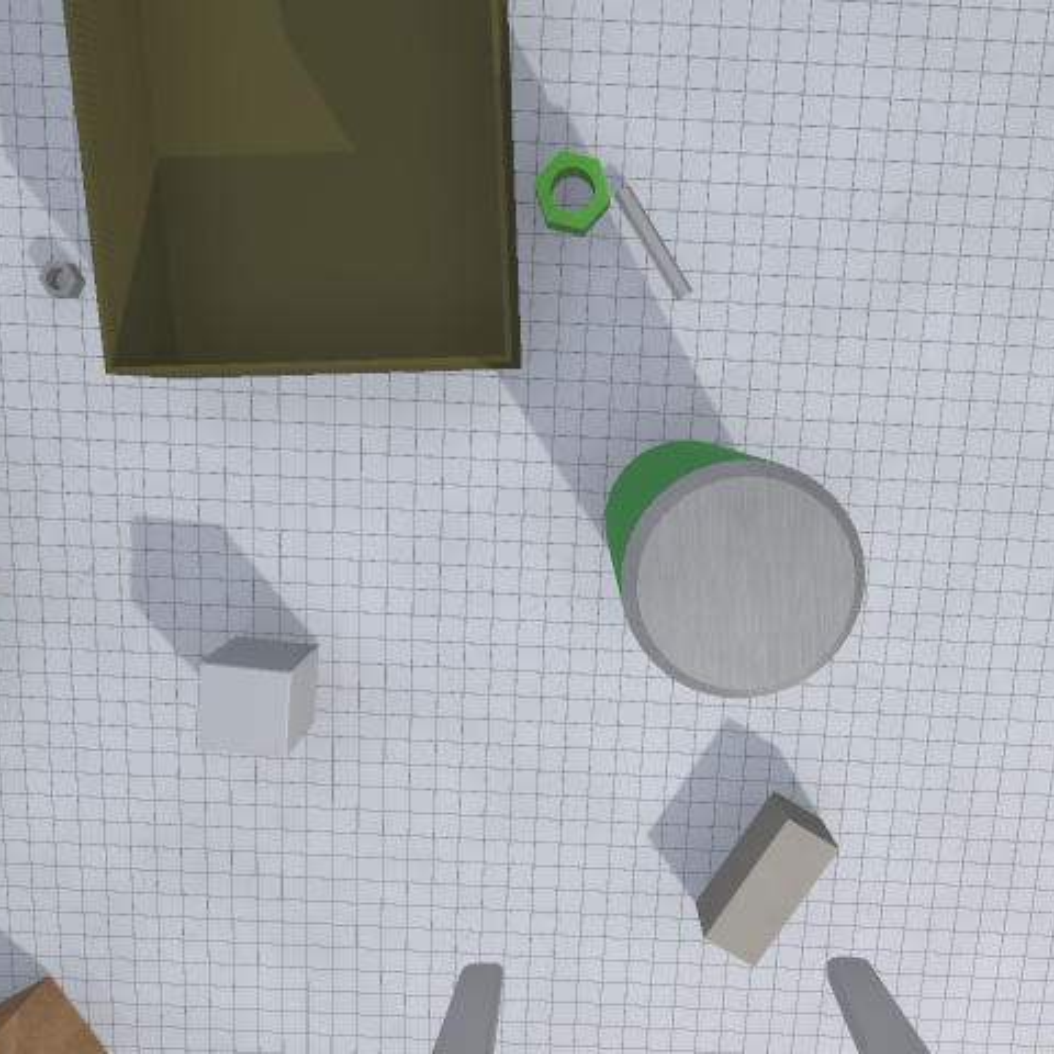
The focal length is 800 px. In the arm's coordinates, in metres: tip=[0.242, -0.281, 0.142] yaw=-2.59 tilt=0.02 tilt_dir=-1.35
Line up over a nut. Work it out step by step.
Nut: pixel (572, 170)
Going straight down, the gripper lands at: (603, 590)
Offset right in the picture ≈ -0.010 m
Offset up in the picture ≈ 0.166 m
Picture right, in the arm's axes = (cos(yaw), sin(yaw)) = (cos(-2.59), sin(-2.59)) = (-0.852, -0.524)
Picture up, in the arm's axes = (-sin(yaw), cos(yaw)) = (0.524, -0.852)
Move = offset right * picture right + offset up * picture up = -0.010 * (-0.852, -0.524) + 0.166 * (0.524, -0.852) = (0.096, -0.136) m
New position = tip + move = (0.242, -0.281) + (0.096, -0.136) = (0.338, -0.417) m
Length of the move = sqrt(0.096^2 + (-0.136)^2) = 0.166 m
Lined up already (within 0.02 m)? 0.166 >= 0.02, so no
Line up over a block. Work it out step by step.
Block: pixel (765, 879)
Going straight down, the gripper lands at: (603, 590)
Offset right in the picture ≈ 0.064 m
Offset up in the picture ≈ -0.119 m
Picture right, in the arm's axes = (cos(yaw), sin(yaw)) = (cos(-2.59), sin(-2.59)) = (-0.852, -0.524)
Picture up, in the arm's axes = (-sin(yaw), cos(yaw)) = (0.524, -0.852)
Move = offset right * picture right + offset up * picture up = 0.064 * (-0.852, -0.524) + (-0.119) * (0.524, -0.852) = (-0.117, 0.068) m
New position = tip + move = (0.242, -0.281) + (-0.117, 0.068) = (0.125, -0.213) m
Length of the move = sqrt((-0.117)^2 + 0.068^2) = 0.135 m
Lined up already (within 0.02 m)? 0.135 >= 0.02, so no
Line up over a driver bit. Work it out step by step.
Driver bit: pixel (653, 242)
Going straight down, the gripper lands at: (603, 590)
Offset right in the picture ≈ 0.021 m
Offset up in the picture ≈ 0.140 m
Picture right, in the arm's axes = (cos(yaw), sin(yaw)) = (cos(-2.59), sin(-2.59)) = (-0.852, -0.524)
Picture up, in the arm's axes = (-sin(yaw), cos(yaw)) = (0.524, -0.852)
Move = offset right * picture right + offset up * picture up = 0.021 * (-0.852, -0.524) + 0.140 * (0.524, -0.852) = (0.055, -0.130) m
New position = tip + move = (0.242, -0.281) + (0.055, -0.130) = (0.297, -0.411) m
Length of the move = sqrt(0.055^2 + (-0.130)^2) = 0.141 m
Lined up already (within 0.02 m)? 0.141 >= 0.02, so no
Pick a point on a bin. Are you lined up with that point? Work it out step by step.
Bin: pixel (297, 185)
Going straight down, the gripper lands at: (603, 590)
Offset right in the picture ≈ -0.116 m
Offset up in the picture ≈ 0.164 m
Picture right, in the arm's axes = (cos(yaw), sin(yaw)) = (cos(-2.59), sin(-2.59)) = (-0.852, -0.524)
Picture up, in the arm's axes = (-sin(yaw), cos(yaw)) = (0.524, -0.852)
Move = offset right * picture right + offset up * picture up = -0.116 * (-0.852, -0.524) + 0.164 * (0.524, -0.852) = (0.185, -0.079) m
New position = tip + move = (0.242, -0.281) + (0.185, -0.079) = (0.427, -0.360) m
Length of the move = sqrt(0.185^2 + (-0.079)^2) = 0.201 m
Lined up (within 0.02 m)? 0.201 >= 0.02, so no
